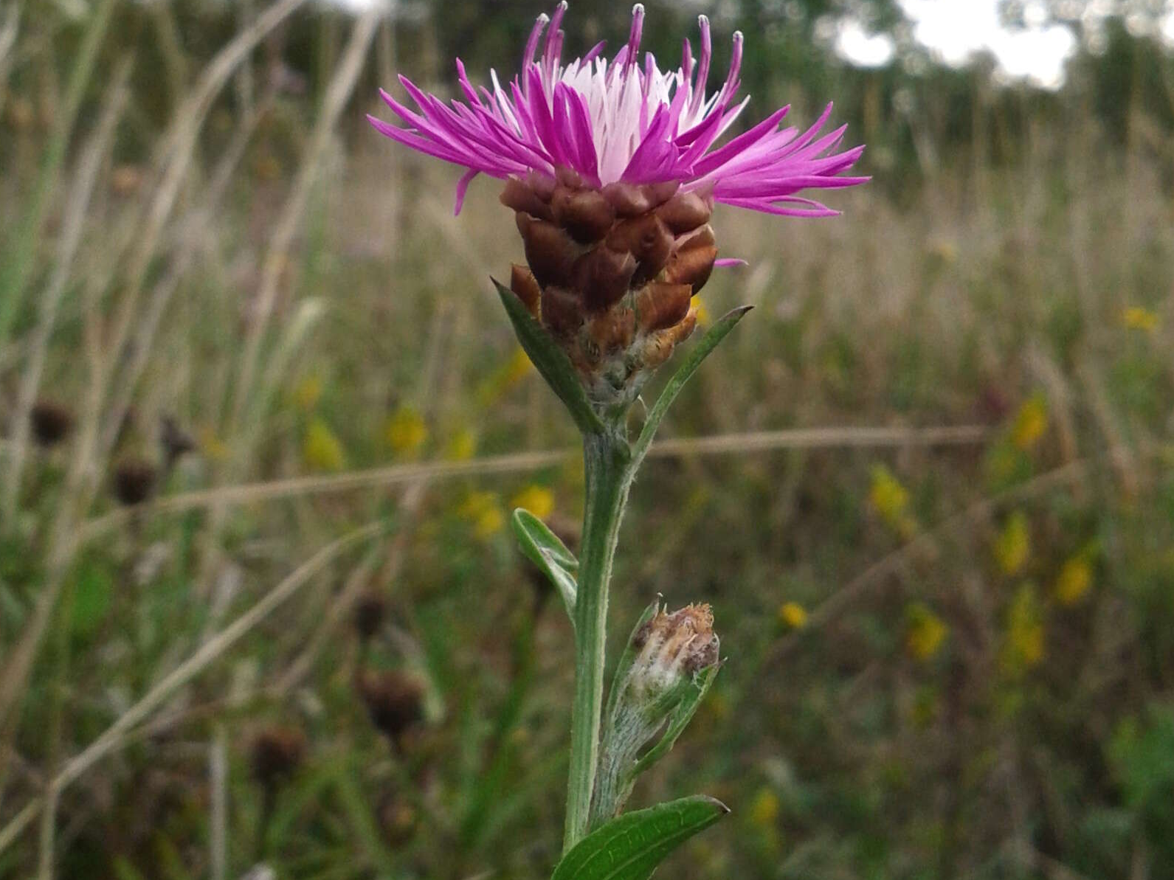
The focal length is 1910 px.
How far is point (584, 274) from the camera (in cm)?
15.3
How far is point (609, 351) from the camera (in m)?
0.154
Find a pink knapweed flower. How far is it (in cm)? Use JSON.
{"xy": [620, 186], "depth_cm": 15.2}
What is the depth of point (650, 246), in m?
0.152
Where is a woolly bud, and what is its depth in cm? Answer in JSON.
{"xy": [652, 698], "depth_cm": 15.3}
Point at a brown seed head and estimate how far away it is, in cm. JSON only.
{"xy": [612, 271], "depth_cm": 15.2}
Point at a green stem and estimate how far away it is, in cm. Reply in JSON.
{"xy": [592, 614], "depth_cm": 15.0}
